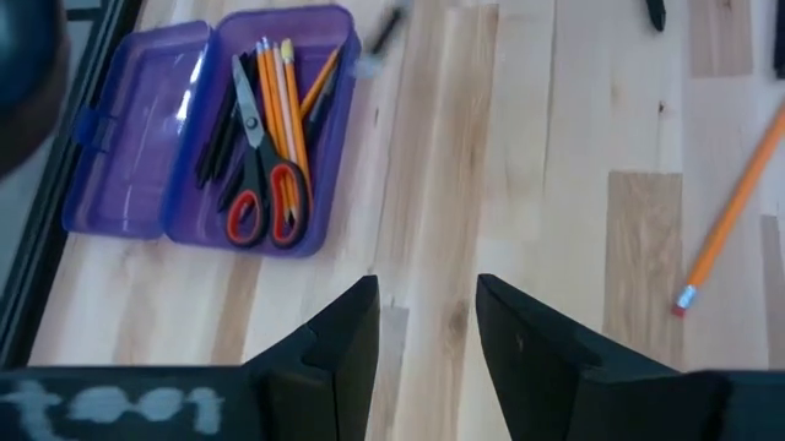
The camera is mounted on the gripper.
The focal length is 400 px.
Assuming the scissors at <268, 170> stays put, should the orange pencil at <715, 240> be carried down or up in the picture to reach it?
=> up
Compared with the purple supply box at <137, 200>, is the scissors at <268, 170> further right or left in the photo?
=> right
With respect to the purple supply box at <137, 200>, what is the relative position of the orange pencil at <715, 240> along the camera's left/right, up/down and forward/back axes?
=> 45.3cm to the right, then 3.4cm down, then 12.5cm back
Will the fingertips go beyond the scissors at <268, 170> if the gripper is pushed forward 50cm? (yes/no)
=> yes
